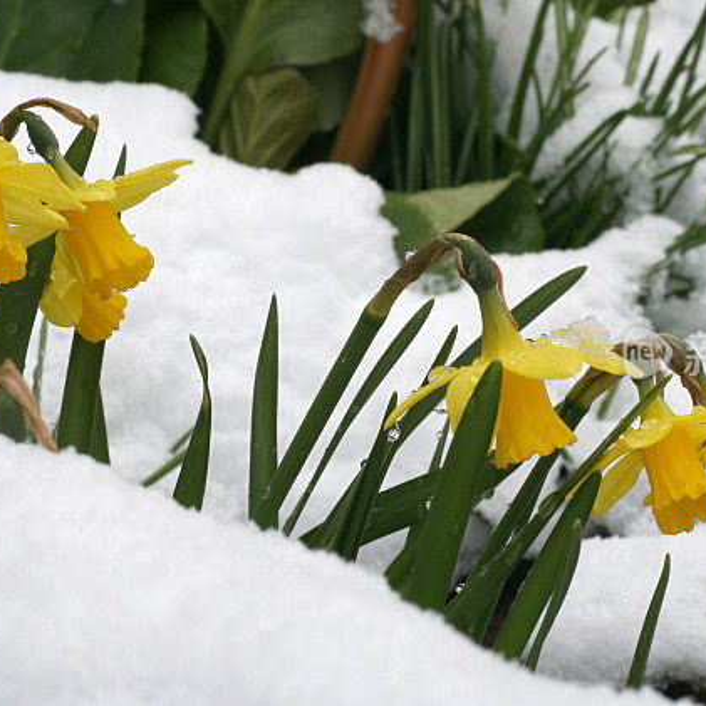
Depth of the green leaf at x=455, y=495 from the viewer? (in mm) 380 mm
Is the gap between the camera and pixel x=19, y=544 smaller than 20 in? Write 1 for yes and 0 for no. 1
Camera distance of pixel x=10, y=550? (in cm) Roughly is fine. 34 cm
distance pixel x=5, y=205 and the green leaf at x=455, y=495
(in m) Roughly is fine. 0.13 m
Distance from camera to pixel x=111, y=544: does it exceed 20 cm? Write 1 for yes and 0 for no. 1
